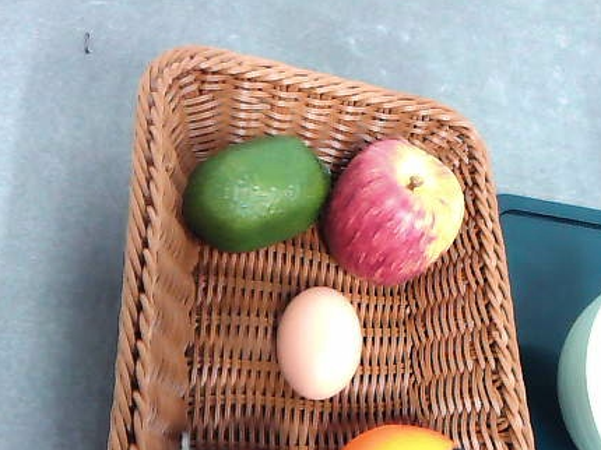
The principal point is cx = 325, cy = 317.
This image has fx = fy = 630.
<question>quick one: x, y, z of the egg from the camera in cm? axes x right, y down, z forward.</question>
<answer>[-0.4, 0.8, 31.3]</answer>
